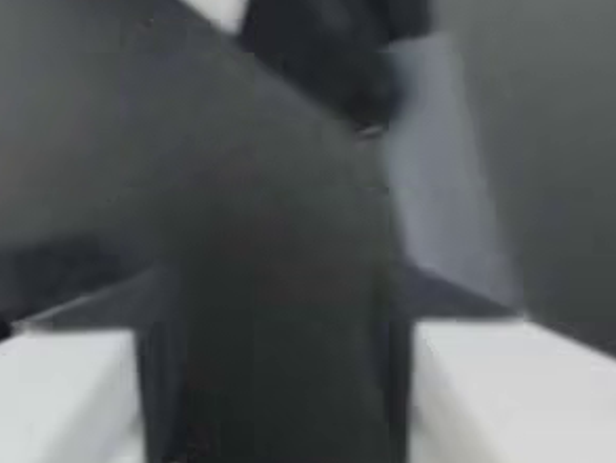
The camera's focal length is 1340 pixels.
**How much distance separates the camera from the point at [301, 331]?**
~16.4 inches

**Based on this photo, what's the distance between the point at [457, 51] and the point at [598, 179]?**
~2.8 inches

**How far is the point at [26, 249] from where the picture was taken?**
~17.2 inches

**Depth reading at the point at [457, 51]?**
~18.6 inches

